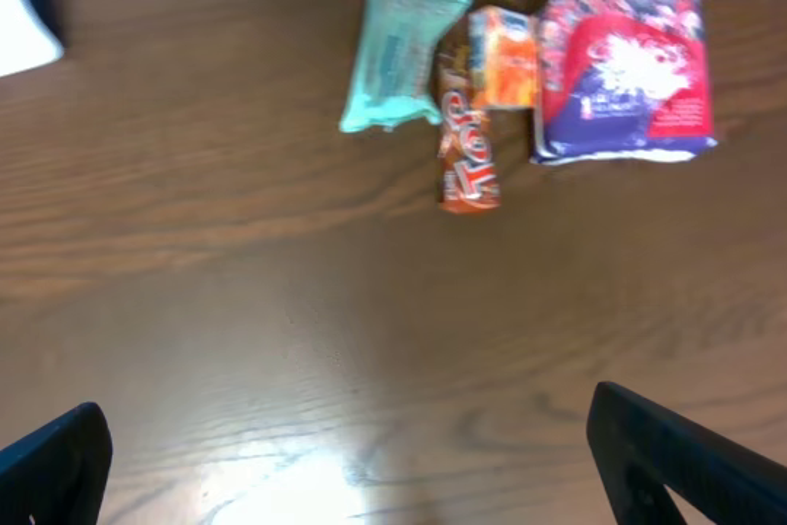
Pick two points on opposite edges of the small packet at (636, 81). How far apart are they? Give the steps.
True size ≈ 12.7 cm
Edges: (541, 81), (707, 81)
Apparent size = 707 - 541 = 166 px
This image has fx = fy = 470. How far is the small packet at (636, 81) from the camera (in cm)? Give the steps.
Depth = focal length * true size / apparent size = 470 * 12.7 / 166 = 36.0 cm
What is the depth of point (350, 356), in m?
0.409
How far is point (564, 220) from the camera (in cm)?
41.9
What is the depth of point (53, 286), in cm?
39.6
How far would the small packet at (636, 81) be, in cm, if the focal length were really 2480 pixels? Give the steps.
Depth = focal length * true size / apparent size = 2480 * 12.7 / 166 = 189.7 cm
